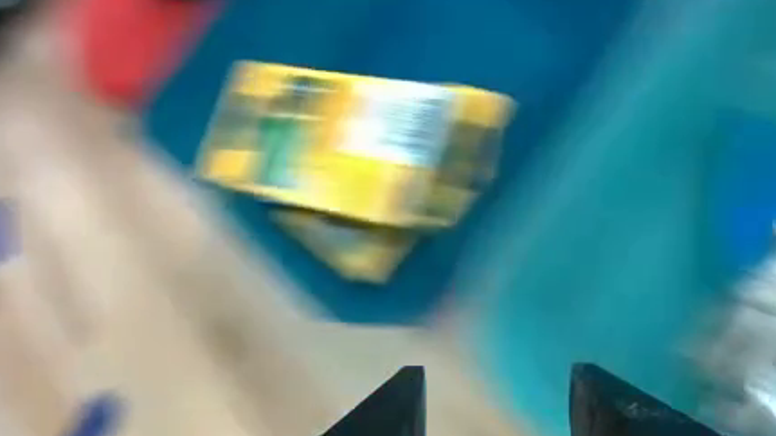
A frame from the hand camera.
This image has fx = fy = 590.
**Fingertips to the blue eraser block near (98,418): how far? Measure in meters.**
0.322 m.

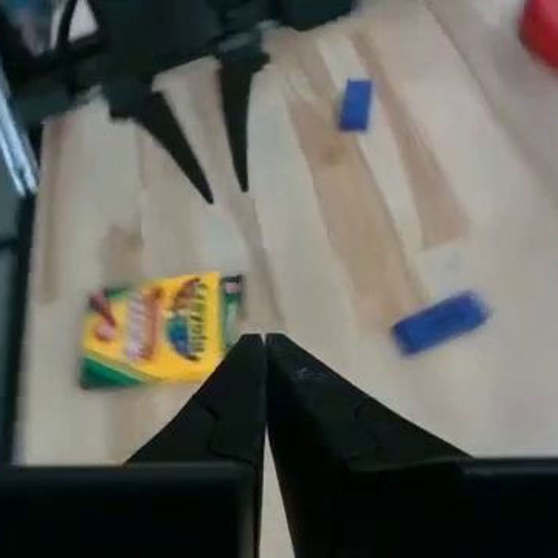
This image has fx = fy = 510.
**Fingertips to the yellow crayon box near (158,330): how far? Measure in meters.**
0.238 m.

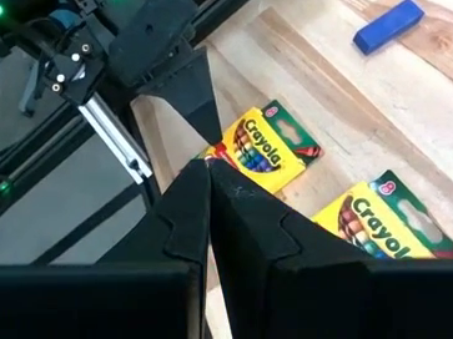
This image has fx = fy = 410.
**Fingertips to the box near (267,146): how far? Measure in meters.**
0.226 m.

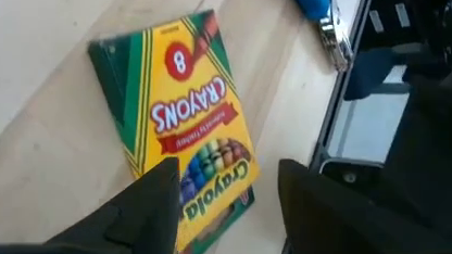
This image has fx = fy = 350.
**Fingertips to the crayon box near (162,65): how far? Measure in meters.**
0.066 m.

